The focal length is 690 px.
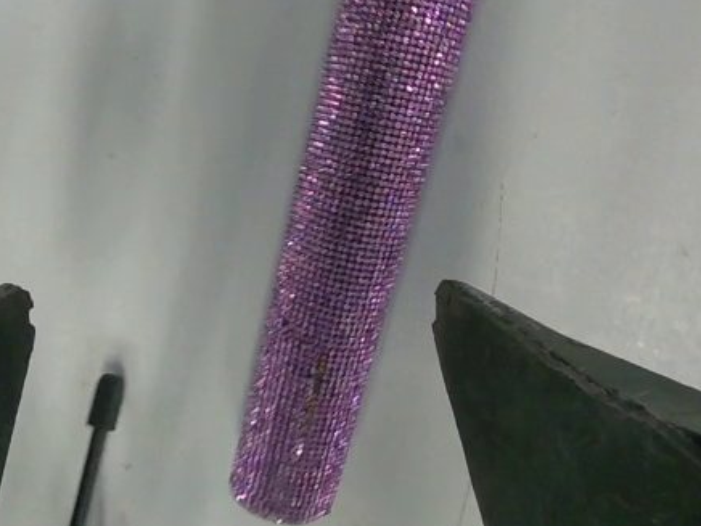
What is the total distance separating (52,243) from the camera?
10.75 inches

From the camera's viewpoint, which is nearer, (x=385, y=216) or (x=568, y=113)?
(x=385, y=216)

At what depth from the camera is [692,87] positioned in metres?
0.235

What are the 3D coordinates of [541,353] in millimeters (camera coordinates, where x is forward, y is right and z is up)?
(108, 27, -13)

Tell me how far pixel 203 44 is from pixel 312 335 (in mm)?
118

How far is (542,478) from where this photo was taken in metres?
0.107

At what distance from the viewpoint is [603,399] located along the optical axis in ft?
0.300

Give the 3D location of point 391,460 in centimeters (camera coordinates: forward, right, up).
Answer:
(26.6, 1.3, -7.3)

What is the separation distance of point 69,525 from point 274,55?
0.214 meters

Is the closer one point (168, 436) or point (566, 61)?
point (566, 61)

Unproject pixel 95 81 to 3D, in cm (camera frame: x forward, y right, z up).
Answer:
(26.1, -10.2, 7.3)

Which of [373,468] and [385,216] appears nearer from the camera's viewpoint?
[385,216]

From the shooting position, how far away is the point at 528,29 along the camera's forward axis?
0.783 ft

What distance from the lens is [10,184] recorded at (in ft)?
0.892

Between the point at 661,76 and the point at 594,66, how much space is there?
0.020 m

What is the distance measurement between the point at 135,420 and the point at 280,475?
0.078m

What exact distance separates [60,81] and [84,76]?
0.037ft

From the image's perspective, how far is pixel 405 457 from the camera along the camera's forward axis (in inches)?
10.43

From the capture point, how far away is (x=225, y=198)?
26.0 cm

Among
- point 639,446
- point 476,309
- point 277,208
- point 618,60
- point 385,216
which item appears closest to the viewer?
point 639,446

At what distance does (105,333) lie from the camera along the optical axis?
27.5cm

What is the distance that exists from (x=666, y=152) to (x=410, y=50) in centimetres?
9.3

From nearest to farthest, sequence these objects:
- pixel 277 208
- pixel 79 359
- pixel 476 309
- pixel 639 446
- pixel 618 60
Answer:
pixel 639 446 < pixel 476 309 < pixel 618 60 < pixel 277 208 < pixel 79 359
